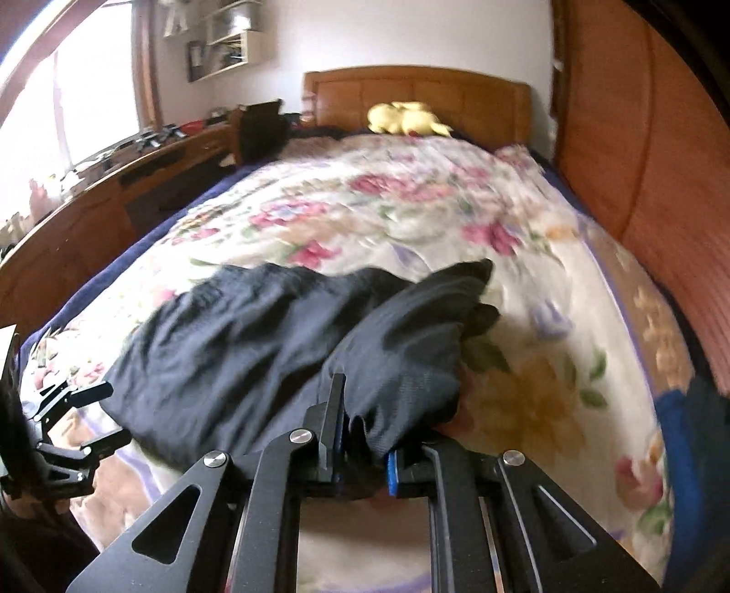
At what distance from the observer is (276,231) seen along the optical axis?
694 mm

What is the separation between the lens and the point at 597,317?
0.392 metres

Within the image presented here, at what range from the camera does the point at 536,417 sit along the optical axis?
1.031 ft

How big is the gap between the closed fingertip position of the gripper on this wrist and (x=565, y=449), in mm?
338

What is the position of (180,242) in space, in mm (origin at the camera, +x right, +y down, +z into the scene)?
(-532, -197, 679)

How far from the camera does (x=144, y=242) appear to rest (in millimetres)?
691

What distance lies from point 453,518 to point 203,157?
1880mm

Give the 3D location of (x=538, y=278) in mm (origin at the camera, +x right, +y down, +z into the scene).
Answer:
(368, -67, 516)

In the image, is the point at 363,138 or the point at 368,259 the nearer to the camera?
the point at 368,259

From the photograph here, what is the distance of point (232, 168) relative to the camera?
1.422 m

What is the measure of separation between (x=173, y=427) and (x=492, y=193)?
110.8cm

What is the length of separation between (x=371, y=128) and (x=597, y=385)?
1550 mm

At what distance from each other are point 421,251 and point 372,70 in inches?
58.70

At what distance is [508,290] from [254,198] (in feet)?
2.798

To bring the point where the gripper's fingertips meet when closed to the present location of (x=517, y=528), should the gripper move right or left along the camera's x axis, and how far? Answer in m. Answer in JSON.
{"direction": "right", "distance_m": 0.034}

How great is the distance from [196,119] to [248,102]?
16.50 inches

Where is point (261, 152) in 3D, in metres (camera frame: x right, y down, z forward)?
(-0.539, -0.836, 1.253)

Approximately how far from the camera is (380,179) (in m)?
1.016

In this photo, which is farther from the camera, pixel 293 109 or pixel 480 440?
pixel 293 109

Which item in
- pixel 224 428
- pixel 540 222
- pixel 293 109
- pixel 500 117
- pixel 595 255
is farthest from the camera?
pixel 293 109

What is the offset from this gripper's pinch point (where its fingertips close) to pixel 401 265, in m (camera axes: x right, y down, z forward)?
(0.075, -0.128, 0.437)

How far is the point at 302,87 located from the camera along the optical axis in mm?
1391

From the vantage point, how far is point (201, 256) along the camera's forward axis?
62.1cm

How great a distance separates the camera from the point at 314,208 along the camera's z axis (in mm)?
797

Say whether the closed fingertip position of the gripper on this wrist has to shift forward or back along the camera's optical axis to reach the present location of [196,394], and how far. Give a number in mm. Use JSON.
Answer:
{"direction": "forward", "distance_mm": 163}

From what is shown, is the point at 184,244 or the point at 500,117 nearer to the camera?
the point at 184,244

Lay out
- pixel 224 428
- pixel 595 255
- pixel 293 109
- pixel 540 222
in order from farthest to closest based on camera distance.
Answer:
pixel 293 109
pixel 540 222
pixel 595 255
pixel 224 428
